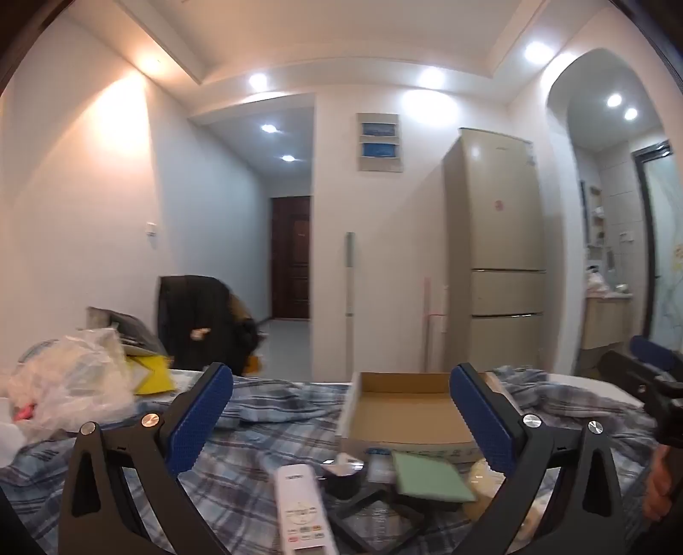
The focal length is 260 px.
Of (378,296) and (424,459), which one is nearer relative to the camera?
(424,459)

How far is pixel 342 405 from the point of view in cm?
37.6

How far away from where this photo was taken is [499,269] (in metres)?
1.187

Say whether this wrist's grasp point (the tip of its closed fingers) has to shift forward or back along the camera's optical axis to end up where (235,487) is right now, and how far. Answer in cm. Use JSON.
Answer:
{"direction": "forward", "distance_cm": 5.6}

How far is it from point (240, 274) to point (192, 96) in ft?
6.966

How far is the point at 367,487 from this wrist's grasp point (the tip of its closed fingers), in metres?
0.170

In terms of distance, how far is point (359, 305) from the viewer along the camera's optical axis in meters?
1.776

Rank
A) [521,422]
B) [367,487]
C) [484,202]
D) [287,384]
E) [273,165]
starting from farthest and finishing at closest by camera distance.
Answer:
[273,165]
[484,202]
[287,384]
[367,487]
[521,422]

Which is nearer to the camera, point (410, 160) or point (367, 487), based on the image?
point (367, 487)

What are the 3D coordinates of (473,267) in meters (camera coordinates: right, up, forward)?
(0.672, 0.108, 1.212)

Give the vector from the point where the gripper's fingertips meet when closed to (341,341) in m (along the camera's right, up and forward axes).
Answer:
(0.000, -0.337, 1.691)

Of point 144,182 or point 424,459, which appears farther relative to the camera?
point 144,182

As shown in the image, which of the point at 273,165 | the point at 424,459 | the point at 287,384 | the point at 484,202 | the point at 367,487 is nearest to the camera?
the point at 367,487

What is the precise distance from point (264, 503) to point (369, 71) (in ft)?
7.828

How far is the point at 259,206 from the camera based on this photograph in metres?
3.390

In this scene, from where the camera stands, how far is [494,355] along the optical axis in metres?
1.239

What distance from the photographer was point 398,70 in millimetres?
1491

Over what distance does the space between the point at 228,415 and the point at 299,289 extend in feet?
13.091

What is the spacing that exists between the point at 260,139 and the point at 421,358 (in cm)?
311.9

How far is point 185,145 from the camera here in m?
1.666

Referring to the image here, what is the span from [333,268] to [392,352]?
2.346ft

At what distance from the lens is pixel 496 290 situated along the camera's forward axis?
120.3 cm

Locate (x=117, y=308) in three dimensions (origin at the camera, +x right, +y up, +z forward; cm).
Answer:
(-146.2, -13.1, 124.4)

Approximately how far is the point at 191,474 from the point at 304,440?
14.8 cm

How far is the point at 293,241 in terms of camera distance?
4.165 m

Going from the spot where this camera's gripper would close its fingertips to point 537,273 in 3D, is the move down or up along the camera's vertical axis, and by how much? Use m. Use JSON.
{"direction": "up", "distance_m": 0.117}

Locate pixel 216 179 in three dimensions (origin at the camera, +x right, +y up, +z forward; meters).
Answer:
(-1.255, 1.092, 2.270)
